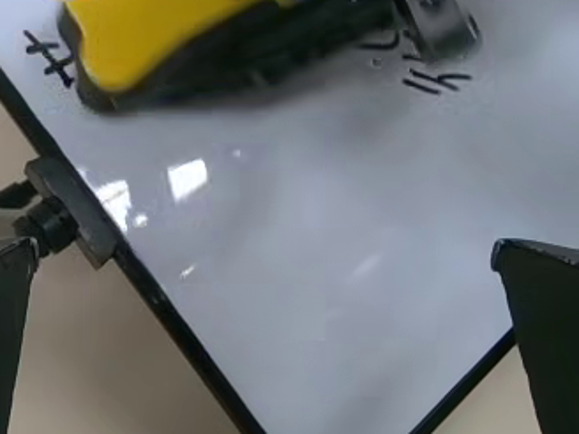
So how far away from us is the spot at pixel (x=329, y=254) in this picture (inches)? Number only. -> 9
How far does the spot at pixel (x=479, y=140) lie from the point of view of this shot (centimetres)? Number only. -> 26
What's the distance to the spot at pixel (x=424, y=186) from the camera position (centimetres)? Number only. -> 25
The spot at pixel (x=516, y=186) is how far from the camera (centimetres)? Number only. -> 26
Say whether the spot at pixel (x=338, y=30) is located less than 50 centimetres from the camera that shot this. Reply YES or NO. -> YES
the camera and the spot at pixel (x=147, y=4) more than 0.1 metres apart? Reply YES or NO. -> YES
